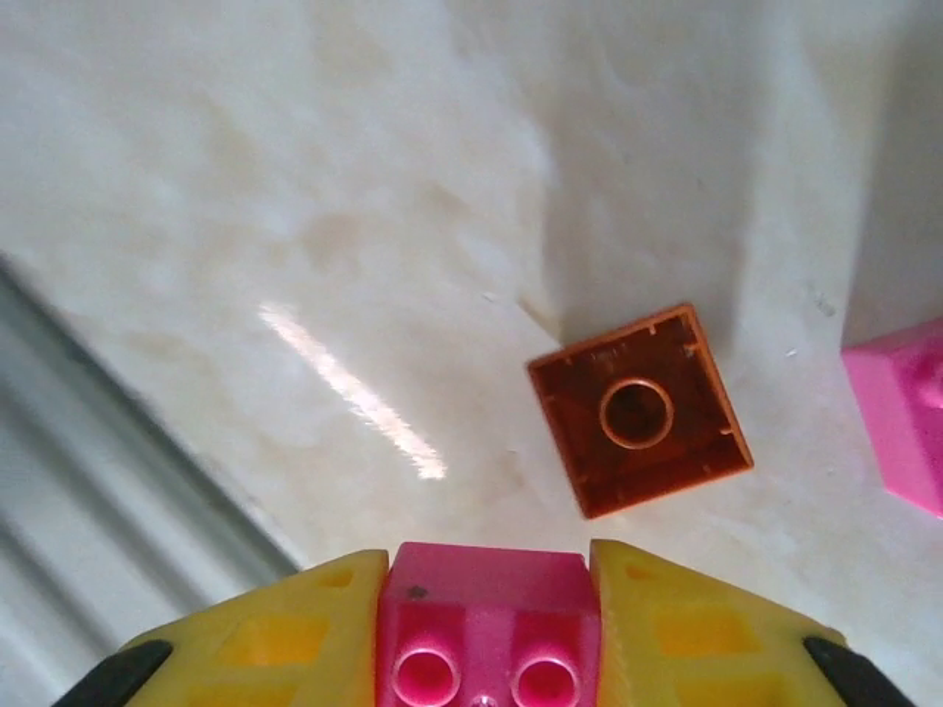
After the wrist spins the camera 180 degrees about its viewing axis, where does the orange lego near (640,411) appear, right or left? left
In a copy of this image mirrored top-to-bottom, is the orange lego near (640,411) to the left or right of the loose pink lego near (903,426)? left
